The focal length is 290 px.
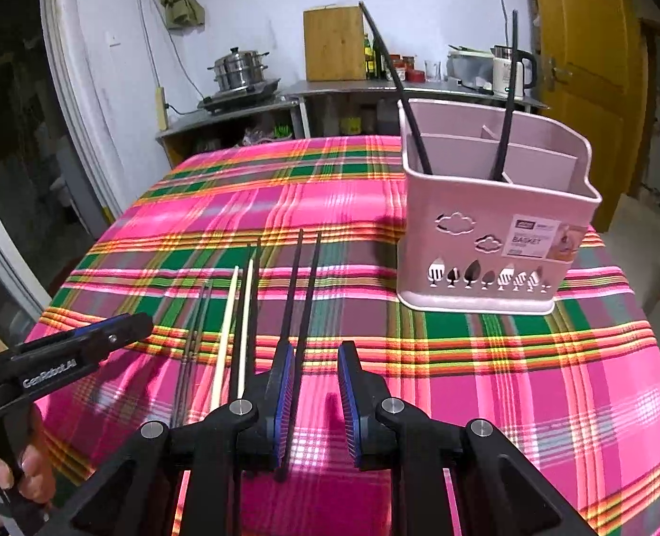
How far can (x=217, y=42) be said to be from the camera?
4.029ft

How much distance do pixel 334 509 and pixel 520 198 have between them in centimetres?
21.0

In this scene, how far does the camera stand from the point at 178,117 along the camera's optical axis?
1.296m

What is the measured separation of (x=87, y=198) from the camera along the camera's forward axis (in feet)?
4.616

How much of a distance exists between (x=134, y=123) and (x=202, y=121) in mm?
339

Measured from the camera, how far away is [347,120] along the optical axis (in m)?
1.409

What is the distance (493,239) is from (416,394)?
114 mm

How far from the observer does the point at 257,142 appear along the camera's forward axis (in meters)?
1.211

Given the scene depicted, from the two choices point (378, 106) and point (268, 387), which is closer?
point (268, 387)

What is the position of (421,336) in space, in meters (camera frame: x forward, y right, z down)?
(0.203, 0.068, 0.050)

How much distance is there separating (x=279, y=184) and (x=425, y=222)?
29.0 centimetres

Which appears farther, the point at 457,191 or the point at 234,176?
the point at 234,176

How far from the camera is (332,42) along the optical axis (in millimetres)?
1196

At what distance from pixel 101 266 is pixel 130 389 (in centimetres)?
23.2

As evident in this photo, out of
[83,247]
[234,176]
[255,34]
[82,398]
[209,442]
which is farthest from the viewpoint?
[83,247]

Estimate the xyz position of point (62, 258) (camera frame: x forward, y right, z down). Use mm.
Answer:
(1781, -2369, -118)

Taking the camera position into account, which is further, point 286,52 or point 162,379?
point 286,52

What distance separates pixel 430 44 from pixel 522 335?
1.621 meters

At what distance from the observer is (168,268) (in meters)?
0.298

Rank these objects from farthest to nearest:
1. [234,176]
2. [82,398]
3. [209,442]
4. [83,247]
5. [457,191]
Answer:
1. [83,247]
2. [234,176]
3. [82,398]
4. [457,191]
5. [209,442]

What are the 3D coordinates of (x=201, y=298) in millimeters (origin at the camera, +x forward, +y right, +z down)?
(257, -121, 29)

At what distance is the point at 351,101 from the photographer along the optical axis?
1.347 m

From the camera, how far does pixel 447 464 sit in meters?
0.062
